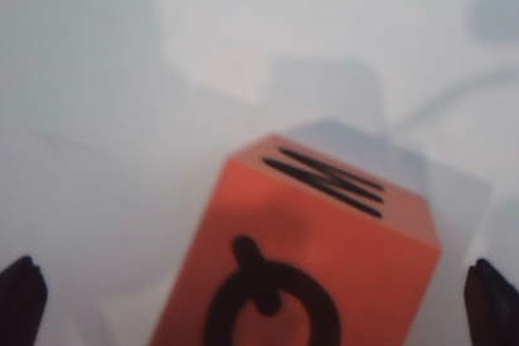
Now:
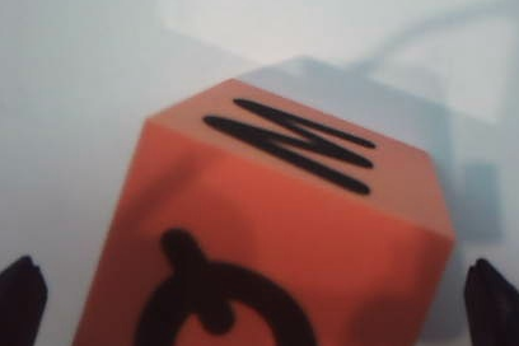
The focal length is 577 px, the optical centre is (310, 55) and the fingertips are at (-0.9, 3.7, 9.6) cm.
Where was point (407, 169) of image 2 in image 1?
[408, 205]
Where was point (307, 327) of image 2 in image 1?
[334, 312]
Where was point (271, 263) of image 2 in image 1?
[310, 263]
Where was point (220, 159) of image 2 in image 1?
[279, 187]
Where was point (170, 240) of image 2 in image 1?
[238, 243]
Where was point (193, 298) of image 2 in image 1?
[252, 287]
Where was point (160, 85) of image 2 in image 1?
[215, 138]
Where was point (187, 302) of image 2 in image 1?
[247, 290]
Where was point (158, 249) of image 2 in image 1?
[229, 251]
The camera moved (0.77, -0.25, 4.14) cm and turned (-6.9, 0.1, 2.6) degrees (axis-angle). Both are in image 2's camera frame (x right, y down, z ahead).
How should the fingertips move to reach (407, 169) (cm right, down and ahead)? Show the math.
Same point in image 1: (408, 205)
Lens distortion: small
Without the rotation = (408, 205) rotated by (6.9, -0.1, -2.6) degrees = (410, 128)
Shift in y = 128 - 169 = -41 px
Pixels from centre = 128 - 55 = 73 px
Depth = (focal length × move down - pixels from centre × move ahead) / shift = (577 × (-0.25) - 73 × 4.14) / (-41) = (-144.25 - 302.22) / (-41) = -446.47 / (-41) = 10.9 cm
Right of the camera = (x - centre x) × depth / focal length = (407 - 310) × 10.9 / 577 = 1.8 cm
Down from the camera = (y - centre y) × depth / focal length = (169 - 55) × 10.9 / 577 = 2.2 cm
Offset = (right, down, depth) - fingertips = (1.8, 2.2, 10.9) - (-0.9, 3.7, 9.6) = (2.7, -1.5, 1.3) cm
Would the fingertips close on that exact spot? no
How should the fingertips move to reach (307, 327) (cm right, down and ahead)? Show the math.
Same point in image 1: (334, 312)
Lens distortion: small
Without the rotation = (334, 312) rotated by (6.9, -0.1, -2.6) degrees = (342, 231)
Shift in y = 231 - 327 = -96 px
Pixels from centre = 231 - 55 = 176 px
Depth = (focal length × move down - pixels from centre × move ahead) / shift = (577 × (-0.25) - 176 × 4.14) / (-96) = (-144.25 - 728.64) / (-96) = -872.89 / (-96) = 9.1 cm
Right of the camera = (x - centre x) × depth / focal length = (307 - 310) × 9.1 / 577 = 0.0 cm
Down from the camera = (y - centre y) × depth / focal length = (327 - 55) × 9.1 / 577 = 4.3 cm
Offset = (right, down, depth) - fingertips = (0.0, 4.3, 9.1) - (-0.9, 3.7, 9.6) = (0.9, 0.6, -0.5) cm
Would the fingertips close on that exact spot? yes
